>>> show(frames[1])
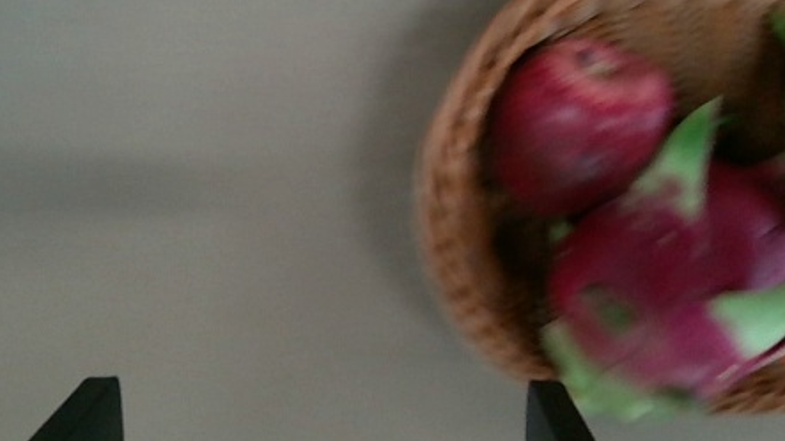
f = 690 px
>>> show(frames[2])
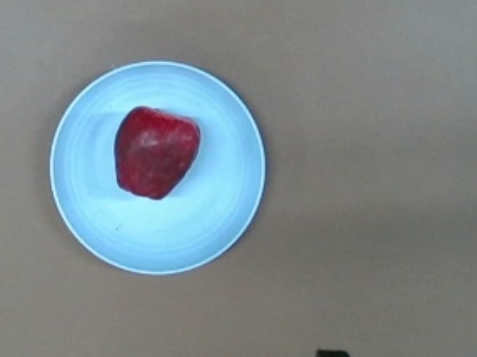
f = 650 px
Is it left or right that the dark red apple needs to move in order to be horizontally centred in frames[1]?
left
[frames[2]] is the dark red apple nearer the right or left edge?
left
